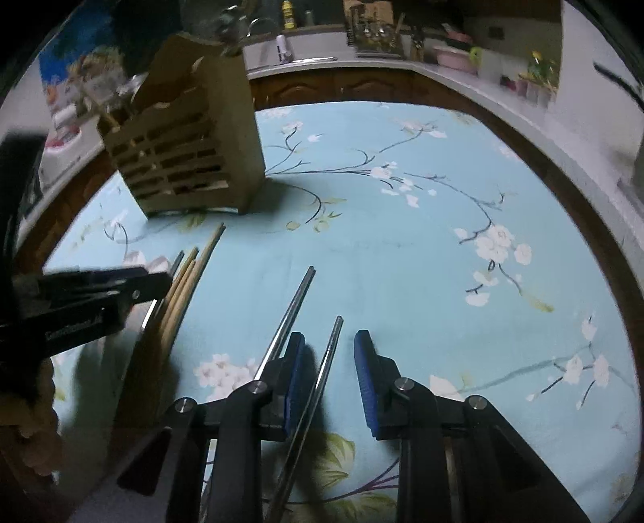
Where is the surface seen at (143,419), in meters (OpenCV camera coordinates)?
(-0.110, 0.086, 0.099)

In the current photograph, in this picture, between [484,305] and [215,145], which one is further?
[215,145]

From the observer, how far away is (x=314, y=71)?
831 millimetres

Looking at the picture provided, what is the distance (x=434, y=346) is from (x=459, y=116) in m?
0.453

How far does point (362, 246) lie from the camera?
166mm

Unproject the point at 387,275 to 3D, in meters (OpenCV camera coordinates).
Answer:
(0.037, 0.000, 0.149)

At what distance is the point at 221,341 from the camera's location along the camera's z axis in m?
0.132

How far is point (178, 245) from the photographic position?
0.187 meters

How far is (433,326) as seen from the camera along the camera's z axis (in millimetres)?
127

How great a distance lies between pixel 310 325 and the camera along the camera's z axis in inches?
5.30

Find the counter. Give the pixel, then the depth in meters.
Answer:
(402, 250), 0.161 meters

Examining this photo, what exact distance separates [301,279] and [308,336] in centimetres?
3.8

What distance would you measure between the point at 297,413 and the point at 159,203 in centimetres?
23.7

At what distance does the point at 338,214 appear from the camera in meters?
0.188

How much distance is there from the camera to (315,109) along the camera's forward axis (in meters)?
0.377

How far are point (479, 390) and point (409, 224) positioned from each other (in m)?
0.124

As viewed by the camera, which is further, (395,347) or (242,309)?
(242,309)
